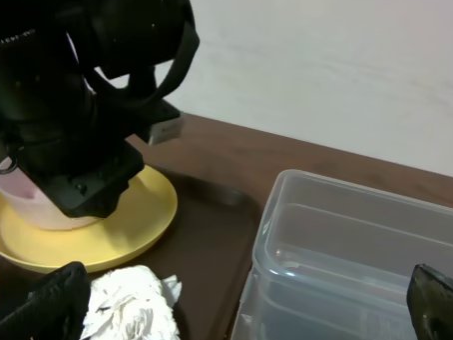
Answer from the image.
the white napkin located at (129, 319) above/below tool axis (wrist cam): 0.116m down
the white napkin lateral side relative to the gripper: left
